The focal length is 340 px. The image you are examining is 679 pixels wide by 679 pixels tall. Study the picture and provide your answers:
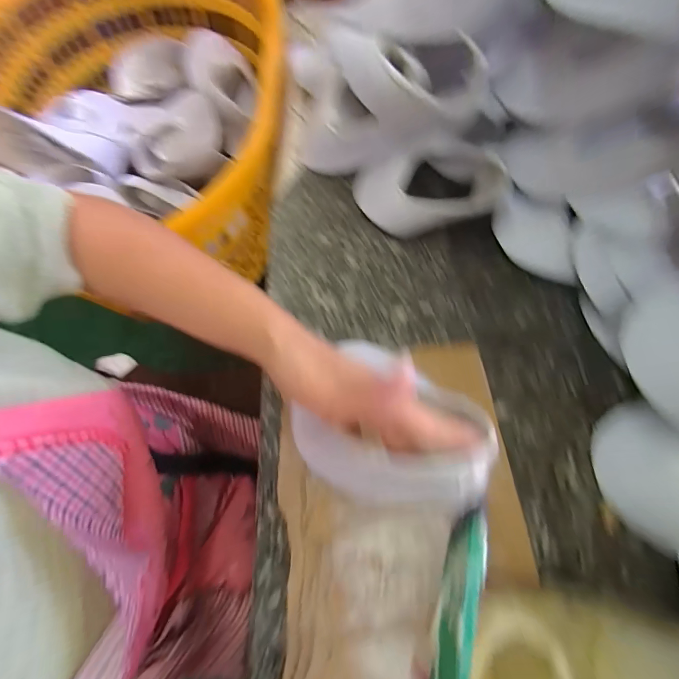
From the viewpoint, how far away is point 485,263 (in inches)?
15.10

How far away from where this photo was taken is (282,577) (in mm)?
279

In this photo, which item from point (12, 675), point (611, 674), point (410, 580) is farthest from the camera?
point (410, 580)

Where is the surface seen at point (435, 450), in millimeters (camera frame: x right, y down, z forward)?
(52, 61, 184)

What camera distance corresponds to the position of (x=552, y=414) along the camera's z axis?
32.5cm

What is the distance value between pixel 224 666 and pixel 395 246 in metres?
0.48

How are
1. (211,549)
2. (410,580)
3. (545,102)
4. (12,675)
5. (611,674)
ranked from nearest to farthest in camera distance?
1. (12,675)
2. (611,674)
3. (410,580)
4. (545,102)
5. (211,549)

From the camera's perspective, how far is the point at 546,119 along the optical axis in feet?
1.09

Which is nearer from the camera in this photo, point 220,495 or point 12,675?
point 12,675

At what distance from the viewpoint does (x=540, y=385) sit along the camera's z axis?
335mm

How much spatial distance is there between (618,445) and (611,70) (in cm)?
32.0

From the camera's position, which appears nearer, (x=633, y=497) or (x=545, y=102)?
(x=633, y=497)

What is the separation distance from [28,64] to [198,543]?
0.83m

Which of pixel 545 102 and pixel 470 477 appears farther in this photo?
pixel 545 102

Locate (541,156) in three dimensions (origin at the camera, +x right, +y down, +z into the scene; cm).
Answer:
(21.0, -19.0, 35.0)

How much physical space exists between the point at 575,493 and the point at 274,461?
0.903 feet

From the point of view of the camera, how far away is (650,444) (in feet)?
0.95

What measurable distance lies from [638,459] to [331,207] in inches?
15.58

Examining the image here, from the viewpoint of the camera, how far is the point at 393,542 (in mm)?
278

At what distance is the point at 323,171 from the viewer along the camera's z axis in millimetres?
429

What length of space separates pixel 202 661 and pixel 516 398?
413 mm

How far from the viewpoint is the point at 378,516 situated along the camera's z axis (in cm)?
28.5

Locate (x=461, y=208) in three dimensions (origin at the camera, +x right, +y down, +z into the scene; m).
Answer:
(0.132, -0.141, 0.363)
